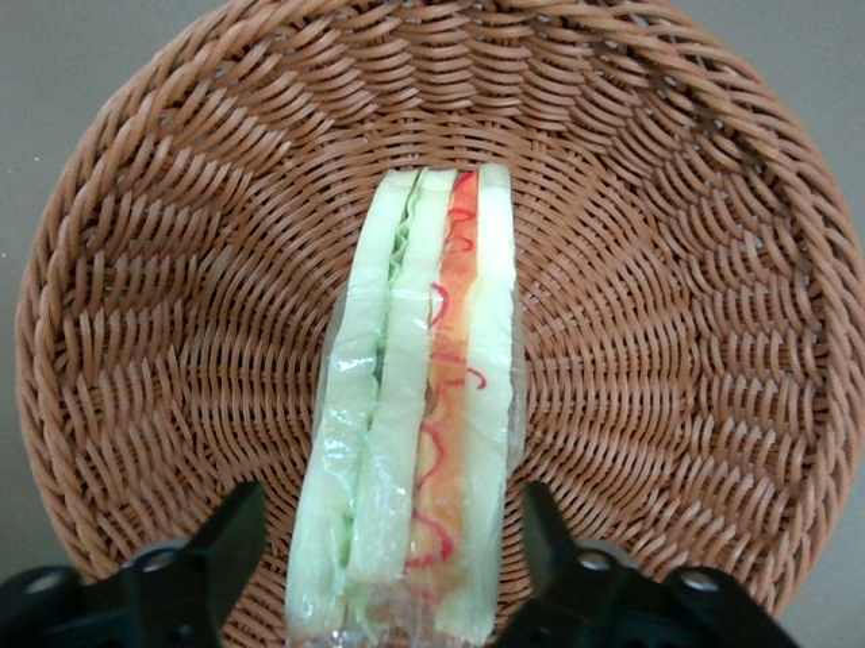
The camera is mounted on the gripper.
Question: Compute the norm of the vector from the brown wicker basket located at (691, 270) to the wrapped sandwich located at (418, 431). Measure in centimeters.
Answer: 14.5

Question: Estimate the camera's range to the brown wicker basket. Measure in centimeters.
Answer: 21.2

